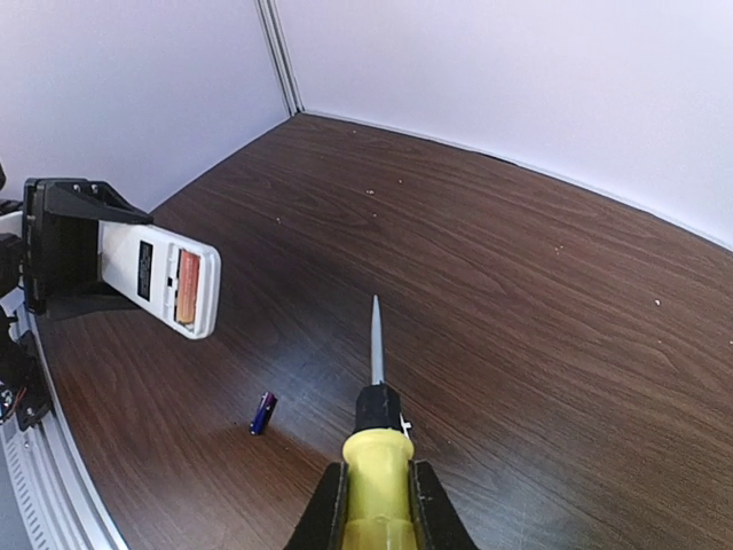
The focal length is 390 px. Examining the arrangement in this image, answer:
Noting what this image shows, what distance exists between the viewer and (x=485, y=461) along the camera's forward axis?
28.7cm

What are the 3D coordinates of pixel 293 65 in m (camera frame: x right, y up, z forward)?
(-0.178, 0.470, 0.789)

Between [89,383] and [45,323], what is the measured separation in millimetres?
214

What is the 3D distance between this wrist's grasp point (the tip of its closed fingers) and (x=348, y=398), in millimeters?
265

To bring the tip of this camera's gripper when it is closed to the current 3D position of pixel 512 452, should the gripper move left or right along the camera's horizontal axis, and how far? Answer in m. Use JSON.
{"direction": "right", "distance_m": 0.116}

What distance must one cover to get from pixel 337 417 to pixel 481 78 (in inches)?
20.50

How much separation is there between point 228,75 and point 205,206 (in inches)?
12.48

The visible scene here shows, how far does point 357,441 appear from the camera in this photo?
0.09 metres

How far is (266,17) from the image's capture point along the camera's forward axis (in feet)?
2.30

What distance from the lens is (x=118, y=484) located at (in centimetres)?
30.3

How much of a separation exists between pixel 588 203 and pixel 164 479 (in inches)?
24.25

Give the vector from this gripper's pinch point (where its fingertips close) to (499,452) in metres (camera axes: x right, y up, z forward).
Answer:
(0.105, -0.096, 0.198)

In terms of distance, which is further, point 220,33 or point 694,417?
point 220,33

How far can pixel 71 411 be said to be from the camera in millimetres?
368

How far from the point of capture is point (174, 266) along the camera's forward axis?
20.8 centimetres

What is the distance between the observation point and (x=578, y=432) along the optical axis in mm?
285

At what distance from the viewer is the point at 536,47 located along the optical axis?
0.45 m

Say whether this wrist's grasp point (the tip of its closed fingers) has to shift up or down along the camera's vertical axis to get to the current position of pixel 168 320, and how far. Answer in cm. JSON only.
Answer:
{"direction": "up", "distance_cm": 2.5}

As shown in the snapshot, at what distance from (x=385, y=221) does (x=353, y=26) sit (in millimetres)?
407

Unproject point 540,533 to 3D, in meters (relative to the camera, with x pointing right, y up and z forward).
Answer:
(0.131, -0.203, 0.236)

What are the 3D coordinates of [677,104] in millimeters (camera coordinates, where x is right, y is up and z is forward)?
(392, 215, 359)

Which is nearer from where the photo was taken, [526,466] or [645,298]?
[526,466]

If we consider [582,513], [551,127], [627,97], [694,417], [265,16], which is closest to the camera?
[582,513]

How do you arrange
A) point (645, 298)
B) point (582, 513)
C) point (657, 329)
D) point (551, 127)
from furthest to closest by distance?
1. point (551, 127)
2. point (645, 298)
3. point (657, 329)
4. point (582, 513)

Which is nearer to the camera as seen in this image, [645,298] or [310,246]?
[645,298]

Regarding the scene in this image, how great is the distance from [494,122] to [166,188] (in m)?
0.63

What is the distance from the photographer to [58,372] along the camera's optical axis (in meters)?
0.41
